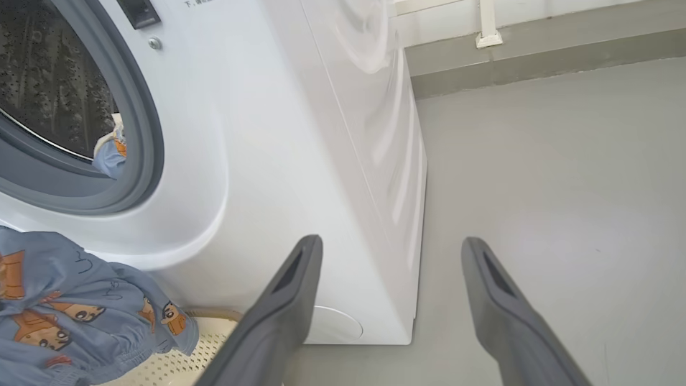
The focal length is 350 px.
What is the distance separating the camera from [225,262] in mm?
387

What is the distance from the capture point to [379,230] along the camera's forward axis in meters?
0.355

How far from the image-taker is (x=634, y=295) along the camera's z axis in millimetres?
396

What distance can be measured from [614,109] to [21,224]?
1.015 metres

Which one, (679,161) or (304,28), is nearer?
(304,28)

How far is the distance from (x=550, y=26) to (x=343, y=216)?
0.952m

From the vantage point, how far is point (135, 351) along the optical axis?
0.356 m

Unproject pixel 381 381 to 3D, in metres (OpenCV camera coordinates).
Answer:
(0.048, 0.237, 0.439)

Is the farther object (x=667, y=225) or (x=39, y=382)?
(x=667, y=225)

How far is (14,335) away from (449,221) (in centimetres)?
54.4

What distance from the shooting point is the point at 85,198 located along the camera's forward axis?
1.321 ft

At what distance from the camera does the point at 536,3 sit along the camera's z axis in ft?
2.962

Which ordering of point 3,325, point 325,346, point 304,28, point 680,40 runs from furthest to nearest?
point 680,40 → point 325,346 → point 3,325 → point 304,28

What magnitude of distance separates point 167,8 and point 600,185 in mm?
634

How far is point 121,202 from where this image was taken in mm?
386

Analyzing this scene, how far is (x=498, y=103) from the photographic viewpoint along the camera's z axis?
83.8 cm

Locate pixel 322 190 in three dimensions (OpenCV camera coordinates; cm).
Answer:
(-1.6, -0.2, 28.5)
